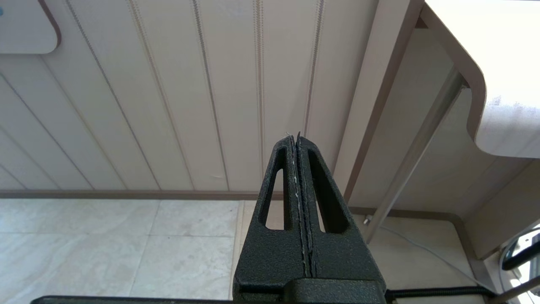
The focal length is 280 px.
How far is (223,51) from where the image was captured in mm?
574

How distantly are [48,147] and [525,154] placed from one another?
1.006 m

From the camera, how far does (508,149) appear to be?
0.809 feet

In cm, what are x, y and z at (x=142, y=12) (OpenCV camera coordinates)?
(-24.1, -26.9, 51.7)

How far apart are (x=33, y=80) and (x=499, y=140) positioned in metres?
0.844

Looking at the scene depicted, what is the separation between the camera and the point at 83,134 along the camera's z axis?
0.738 m

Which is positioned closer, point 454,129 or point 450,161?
point 454,129

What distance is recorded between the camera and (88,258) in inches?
31.99

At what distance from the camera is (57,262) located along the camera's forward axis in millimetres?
812

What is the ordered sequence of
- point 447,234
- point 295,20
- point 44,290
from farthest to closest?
1. point 447,234
2. point 44,290
3. point 295,20

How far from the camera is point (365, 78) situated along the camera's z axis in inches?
21.90

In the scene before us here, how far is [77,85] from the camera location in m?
0.630

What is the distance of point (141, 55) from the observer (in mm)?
578

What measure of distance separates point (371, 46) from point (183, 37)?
0.369 meters

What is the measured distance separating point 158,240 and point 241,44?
2.081 ft

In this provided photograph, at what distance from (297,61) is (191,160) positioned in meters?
0.430

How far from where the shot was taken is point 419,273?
2.641ft

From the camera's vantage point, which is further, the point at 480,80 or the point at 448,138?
the point at 448,138

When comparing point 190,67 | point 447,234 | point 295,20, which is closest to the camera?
point 295,20

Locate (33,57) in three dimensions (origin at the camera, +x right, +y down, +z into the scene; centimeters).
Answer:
(-50.2, -20.7, 58.1)

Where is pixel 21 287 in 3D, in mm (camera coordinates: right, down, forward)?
(-697, 370, 772)

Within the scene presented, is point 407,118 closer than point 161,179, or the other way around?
point 407,118

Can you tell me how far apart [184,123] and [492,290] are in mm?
959
